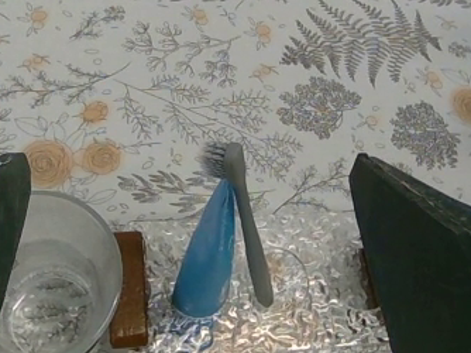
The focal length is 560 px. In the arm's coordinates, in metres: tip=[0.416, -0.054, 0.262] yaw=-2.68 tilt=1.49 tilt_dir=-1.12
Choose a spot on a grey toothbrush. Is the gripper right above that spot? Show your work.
Grey toothbrush: pixel (248, 230)
Spot straight below the gripper: (151, 315)
Error right in the picture: about 0.044 m
Error up in the picture: about 0.034 m
Picture right, in the arm's axes = (cos(yaw), sin(yaw)) = (cos(-2.68), sin(-2.68)) = (-0.895, -0.445)
Picture up, in the arm's axes = (-sin(yaw), cos(yaw)) = (0.445, -0.895)
Move = error right * picture right + error up * picture up = 0.044 * (-0.895, -0.445) + 0.034 * (0.445, -0.895) = (-0.024, -0.050) m
Target = tip + move = (0.416, -0.054) + (-0.024, -0.050) = (0.392, -0.104) m
Length of the move = sqrt((-0.024)^2 + (-0.050)^2) = 0.055 m
Lined up (within 0.02 m)? 0.055 >= 0.02, so no
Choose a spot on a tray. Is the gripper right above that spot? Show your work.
Tray: pixel (320, 352)
Spot straight below the gripper: (151, 315)
Error right in the picture: about 0.114 m
Error up in the picture: about 0.001 m
Picture right, in the arm's axes = (cos(yaw), sin(yaw)) = (cos(-2.68), sin(-2.68)) = (-0.895, -0.445)
Picture up, in the arm's axes = (-sin(yaw), cos(yaw)) = (0.445, -0.895)
Move = error right * picture right + error up * picture up = 0.114 * (-0.895, -0.445) + 0.001 * (0.445, -0.895) = (-0.102, -0.052) m
Target = tip + move = (0.416, -0.054) + (-0.102, -0.052) = (0.314, -0.106) m
Length of the move = sqrt((-0.102)^2 + (-0.052)^2) = 0.114 m
Lined up (within 0.02 m)? 0.114 >= 0.02, so no
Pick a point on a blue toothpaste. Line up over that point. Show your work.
Blue toothpaste: pixel (210, 252)
Spot straight below the gripper: (151, 315)
Error right in the picture: about 0.021 m
Error up in the picture: about 0.014 m
Picture right, in the arm's axes = (cos(yaw), sin(yaw)) = (cos(-2.68), sin(-2.68)) = (-0.895, -0.445)
Picture up, in the arm's axes = (-sin(yaw), cos(yaw)) = (0.445, -0.895)
Move = error right * picture right + error up * picture up = 0.021 * (-0.895, -0.445) + 0.014 * (0.445, -0.895) = (-0.013, -0.022) m
Target = tip + move = (0.416, -0.054) + (-0.013, -0.022) = (0.403, -0.076) m
Length of the move = sqrt((-0.013)^2 + (-0.022)^2) = 0.026 m
Lined up already (within 0.02 m)? 0.026 >= 0.02, so no
